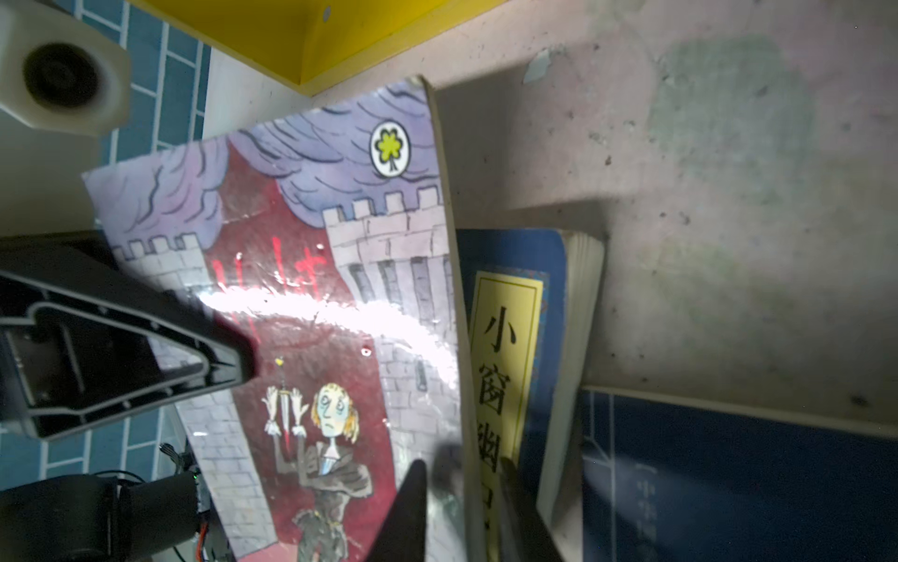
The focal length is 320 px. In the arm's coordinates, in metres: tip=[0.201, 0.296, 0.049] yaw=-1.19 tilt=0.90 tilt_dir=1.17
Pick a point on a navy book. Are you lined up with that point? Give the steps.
Navy book: at (510, 341)
Going straight down, the gripper lands at: (453, 475)
Offset right in the image: about 0.010 m
Offset up in the image: about 0.037 m
Image right, in the arm's axes = (cos(yaw), sin(yaw)) = (cos(-1.19), sin(-1.19)) = (0.372, -0.928)
Image up, in the arm's axes = (-sin(yaw), cos(yaw)) = (0.928, 0.372)
Move = offset right * image right + offset up * image up = 0.010 * (0.372, -0.928) + 0.037 * (0.928, 0.372) = (0.038, 0.004) m
New position = tip + move = (0.201, 0.296) + (0.038, 0.004) = (0.239, 0.300) m
Distance to move = sqrt(0.038^2 + 0.004^2) = 0.038 m
Lined up (within 0.02 m)? 0.038 >= 0.02, so no
